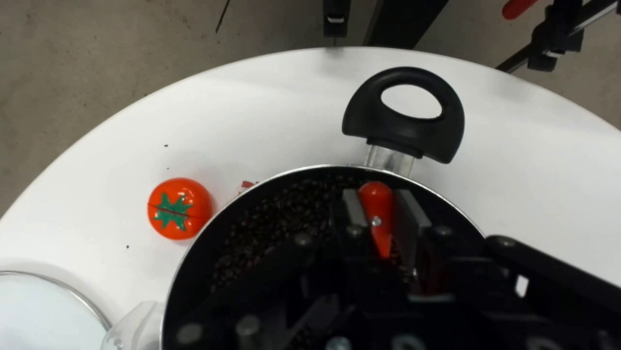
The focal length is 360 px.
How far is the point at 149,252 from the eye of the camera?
362 millimetres

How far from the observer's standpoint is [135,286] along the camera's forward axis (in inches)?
14.29

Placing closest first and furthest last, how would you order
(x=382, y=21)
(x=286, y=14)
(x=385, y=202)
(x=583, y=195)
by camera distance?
(x=385, y=202), (x=583, y=195), (x=382, y=21), (x=286, y=14)

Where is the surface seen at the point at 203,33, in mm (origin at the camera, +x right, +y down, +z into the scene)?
(-326, -435, 1094)

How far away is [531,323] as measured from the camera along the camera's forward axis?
7.8 centimetres

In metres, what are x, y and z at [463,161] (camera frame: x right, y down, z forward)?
(0.154, -0.014, 0.357)

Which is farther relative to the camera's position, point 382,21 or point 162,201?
point 382,21

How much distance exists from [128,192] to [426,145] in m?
0.289

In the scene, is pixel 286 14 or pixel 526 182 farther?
pixel 286 14

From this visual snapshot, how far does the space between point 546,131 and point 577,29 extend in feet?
0.319

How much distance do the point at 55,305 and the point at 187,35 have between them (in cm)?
93.5

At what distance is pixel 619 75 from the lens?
110.6 cm

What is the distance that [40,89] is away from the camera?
1.123 metres

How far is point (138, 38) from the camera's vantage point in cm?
110.1

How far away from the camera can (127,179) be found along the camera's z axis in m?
0.358

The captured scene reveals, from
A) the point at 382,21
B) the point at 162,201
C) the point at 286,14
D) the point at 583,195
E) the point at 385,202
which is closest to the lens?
the point at 385,202

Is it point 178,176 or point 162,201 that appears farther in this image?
point 178,176

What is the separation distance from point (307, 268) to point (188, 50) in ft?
3.731

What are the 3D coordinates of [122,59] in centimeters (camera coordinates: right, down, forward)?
(-58.1, -35.8, 110.6)

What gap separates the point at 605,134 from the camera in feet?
1.161

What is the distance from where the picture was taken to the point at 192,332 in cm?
8.0

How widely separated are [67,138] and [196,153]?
101.4cm

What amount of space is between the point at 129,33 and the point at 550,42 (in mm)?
1150
